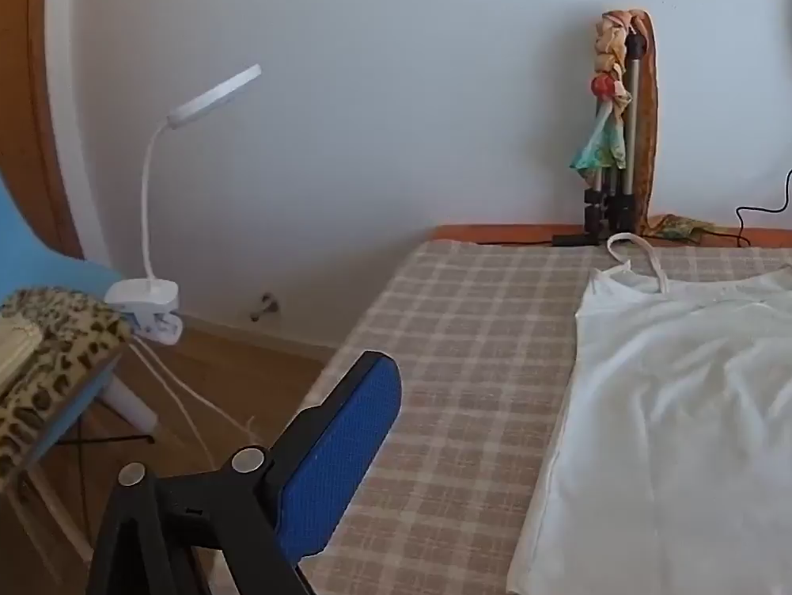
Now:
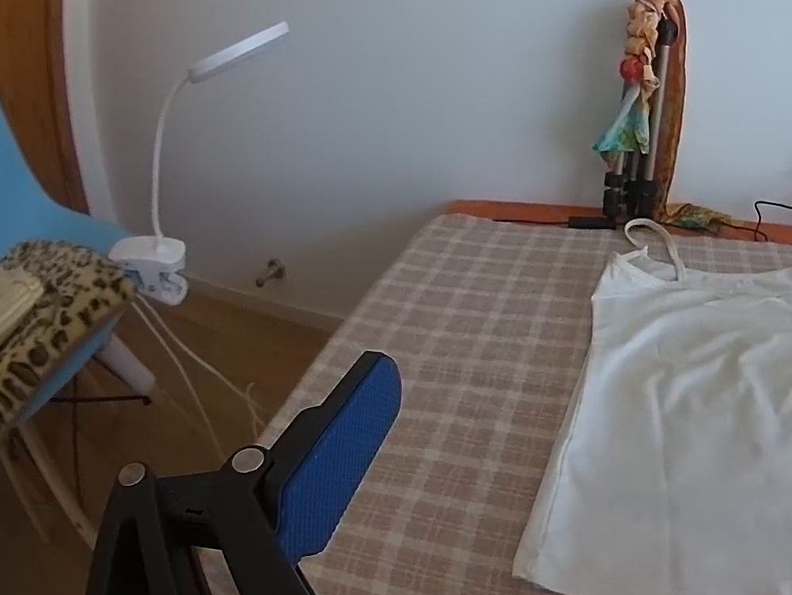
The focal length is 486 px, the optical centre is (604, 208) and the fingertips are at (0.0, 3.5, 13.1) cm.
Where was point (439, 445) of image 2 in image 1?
[431, 468]
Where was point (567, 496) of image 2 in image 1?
[556, 511]
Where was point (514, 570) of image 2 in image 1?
[508, 585]
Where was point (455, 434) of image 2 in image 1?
[446, 456]
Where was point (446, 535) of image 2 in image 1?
[442, 554]
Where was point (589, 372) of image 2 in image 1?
[575, 389]
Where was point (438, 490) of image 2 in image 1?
[433, 512]
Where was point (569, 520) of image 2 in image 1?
[560, 534]
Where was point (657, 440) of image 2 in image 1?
[644, 451]
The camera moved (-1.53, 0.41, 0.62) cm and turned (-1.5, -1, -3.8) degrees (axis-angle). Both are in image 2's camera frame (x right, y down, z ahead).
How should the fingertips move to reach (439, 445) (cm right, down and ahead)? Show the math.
Same point in image 1: (431, 468)
Lens distortion: too large to triangulate
Estimated depth ≈ 30.6 cm
Right of the camera ≈ -11.9 cm
Down from the camera ≈ 17.1 cm
From the fingertips = (right, down, depth) - fingertips = (-11.9, 17.1, 30.6) - (0.0, 3.5, 13.1) = (-11.9, 13.6, 17.5) cm
Between the fingers? no
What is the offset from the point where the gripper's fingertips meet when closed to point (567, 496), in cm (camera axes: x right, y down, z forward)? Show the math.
Same point in image 1: (556, 511)
Lens distortion: too large to triangulate
Estimated depth ≈ 27.4 cm
Right of the camera ≈ -2.4 cm
Down from the camera ≈ 18.6 cm
From the fingertips = (right, down, depth) - fingertips = (-2.4, 18.6, 27.4) - (0.0, 3.5, 13.1) = (-2.4, 15.1, 14.3) cm
Between the fingers? no
